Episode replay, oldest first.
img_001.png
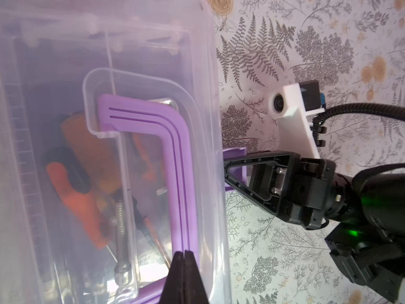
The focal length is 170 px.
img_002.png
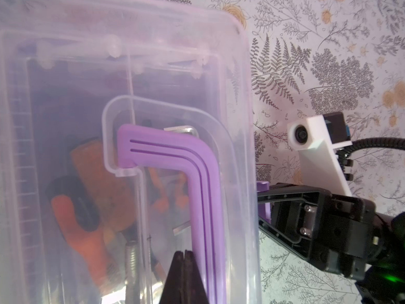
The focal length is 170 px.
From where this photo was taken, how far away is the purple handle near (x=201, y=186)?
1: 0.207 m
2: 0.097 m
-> 2
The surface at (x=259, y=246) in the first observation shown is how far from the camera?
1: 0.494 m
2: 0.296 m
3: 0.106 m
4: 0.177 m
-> 2
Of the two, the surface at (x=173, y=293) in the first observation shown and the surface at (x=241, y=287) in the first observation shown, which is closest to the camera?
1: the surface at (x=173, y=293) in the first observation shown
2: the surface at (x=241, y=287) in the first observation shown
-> 1
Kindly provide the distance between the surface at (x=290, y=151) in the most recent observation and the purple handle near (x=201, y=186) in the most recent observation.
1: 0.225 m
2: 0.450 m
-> 1
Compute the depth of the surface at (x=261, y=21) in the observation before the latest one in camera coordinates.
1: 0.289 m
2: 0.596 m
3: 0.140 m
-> 1
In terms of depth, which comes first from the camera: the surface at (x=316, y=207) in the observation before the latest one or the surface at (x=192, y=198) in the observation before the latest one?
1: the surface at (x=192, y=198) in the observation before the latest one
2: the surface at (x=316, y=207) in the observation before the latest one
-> 1
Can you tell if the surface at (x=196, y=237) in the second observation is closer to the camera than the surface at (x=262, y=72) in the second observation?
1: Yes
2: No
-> 1
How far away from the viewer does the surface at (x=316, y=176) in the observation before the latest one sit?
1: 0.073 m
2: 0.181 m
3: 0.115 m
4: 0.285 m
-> 2
